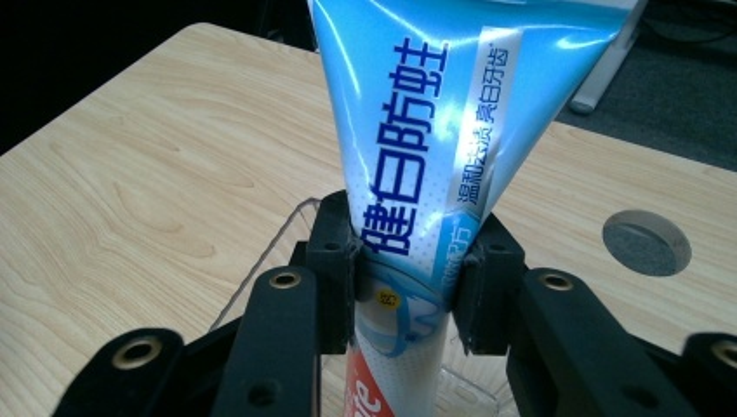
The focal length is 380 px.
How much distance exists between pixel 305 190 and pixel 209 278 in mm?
98

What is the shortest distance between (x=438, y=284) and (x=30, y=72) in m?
0.984

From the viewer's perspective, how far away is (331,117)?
35.3 centimetres

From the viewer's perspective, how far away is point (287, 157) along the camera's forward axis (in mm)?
331

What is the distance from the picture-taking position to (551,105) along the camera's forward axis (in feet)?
0.245

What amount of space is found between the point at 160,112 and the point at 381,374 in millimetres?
401

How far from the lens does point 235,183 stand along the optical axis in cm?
32.1

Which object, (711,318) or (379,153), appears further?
(711,318)

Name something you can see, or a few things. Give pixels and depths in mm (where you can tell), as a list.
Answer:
- holder (287, 237)
- round grey cable cap (649, 240)
- toothpaste tube (418, 165): 79 mm

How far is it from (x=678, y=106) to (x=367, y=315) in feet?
4.711

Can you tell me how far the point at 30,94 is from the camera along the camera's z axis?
750 millimetres

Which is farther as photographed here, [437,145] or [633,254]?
[633,254]

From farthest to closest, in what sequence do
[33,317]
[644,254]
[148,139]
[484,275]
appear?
[148,139], [33,317], [644,254], [484,275]

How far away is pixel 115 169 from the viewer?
13.88 inches

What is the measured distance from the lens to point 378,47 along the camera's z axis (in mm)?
77

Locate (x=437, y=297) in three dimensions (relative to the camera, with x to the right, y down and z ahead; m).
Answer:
(0.015, 0.020, 0.084)

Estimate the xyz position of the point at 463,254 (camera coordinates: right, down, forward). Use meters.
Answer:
(0.021, 0.010, 0.082)

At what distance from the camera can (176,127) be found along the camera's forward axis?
376 mm
